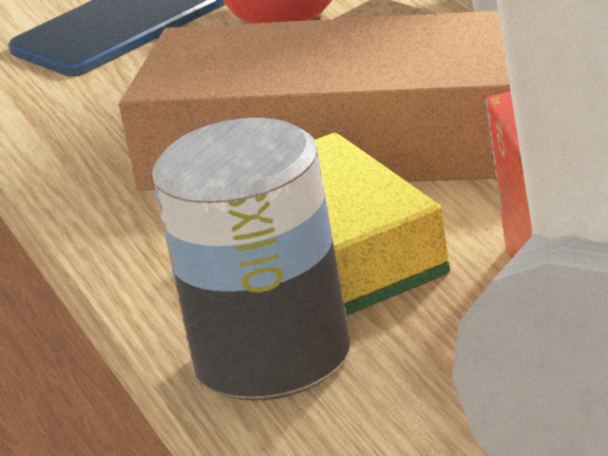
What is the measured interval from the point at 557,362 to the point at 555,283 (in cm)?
3.1

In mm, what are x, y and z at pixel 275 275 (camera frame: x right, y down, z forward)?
(-12, 21, 1058)

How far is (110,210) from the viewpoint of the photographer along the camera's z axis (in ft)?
4.196

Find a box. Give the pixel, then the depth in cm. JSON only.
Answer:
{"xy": [331, 87], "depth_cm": 124.3}

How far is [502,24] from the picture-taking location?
2.587 feet

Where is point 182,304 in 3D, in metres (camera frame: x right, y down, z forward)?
(-0.055, 0.034, 1.087)

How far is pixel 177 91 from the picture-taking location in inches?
49.92

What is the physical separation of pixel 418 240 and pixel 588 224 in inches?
14.15

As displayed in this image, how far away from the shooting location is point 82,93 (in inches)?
55.69

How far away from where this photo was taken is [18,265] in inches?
119.70

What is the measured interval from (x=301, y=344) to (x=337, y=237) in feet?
0.247

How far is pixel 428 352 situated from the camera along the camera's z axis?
110.5cm

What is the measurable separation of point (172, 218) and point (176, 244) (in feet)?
0.046

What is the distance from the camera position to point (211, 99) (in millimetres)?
1255

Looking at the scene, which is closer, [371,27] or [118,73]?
[371,27]

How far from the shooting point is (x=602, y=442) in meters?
0.811

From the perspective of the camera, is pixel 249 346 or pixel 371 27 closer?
pixel 249 346

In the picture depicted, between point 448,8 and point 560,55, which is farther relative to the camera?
point 448,8
